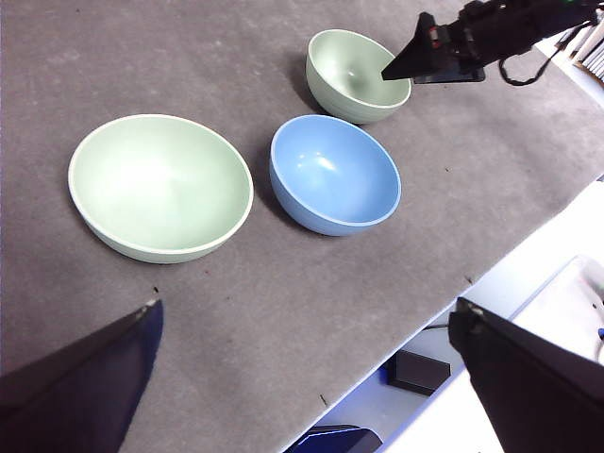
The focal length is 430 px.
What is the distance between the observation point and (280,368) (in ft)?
1.139

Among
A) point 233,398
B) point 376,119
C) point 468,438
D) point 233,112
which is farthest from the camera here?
point 376,119

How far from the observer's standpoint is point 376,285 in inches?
16.80

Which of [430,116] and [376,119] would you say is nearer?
[376,119]

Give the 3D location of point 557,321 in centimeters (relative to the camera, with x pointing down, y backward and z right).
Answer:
(10.8, -49.1, 28.3)

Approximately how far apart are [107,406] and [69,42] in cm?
47.6

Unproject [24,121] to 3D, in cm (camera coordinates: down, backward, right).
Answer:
(-9.6, -38.8, -25.7)

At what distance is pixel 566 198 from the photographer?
0.636 m

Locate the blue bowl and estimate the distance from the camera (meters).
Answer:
(336,176), 0.480 meters

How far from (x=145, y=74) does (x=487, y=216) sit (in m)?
0.440

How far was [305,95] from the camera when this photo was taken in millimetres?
554

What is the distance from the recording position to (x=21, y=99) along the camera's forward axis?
399mm

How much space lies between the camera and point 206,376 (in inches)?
12.76

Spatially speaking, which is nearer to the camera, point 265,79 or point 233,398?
point 233,398

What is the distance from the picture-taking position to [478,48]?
469 millimetres

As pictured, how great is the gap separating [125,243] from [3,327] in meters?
0.101

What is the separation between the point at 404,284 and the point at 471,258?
0.107m

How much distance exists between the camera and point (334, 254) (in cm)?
43.0
